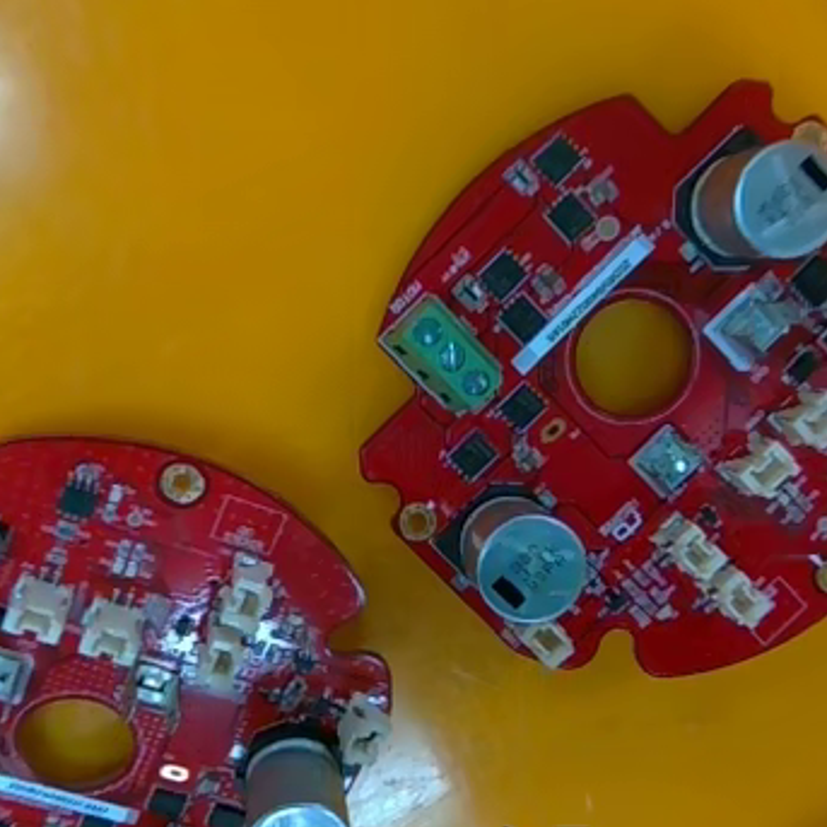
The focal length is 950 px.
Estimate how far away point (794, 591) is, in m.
0.15
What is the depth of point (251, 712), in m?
0.15
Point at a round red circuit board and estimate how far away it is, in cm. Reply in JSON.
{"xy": [767, 483], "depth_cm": 14.4}
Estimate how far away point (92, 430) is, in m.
0.15
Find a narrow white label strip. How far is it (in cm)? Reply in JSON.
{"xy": [618, 264], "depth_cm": 14.7}
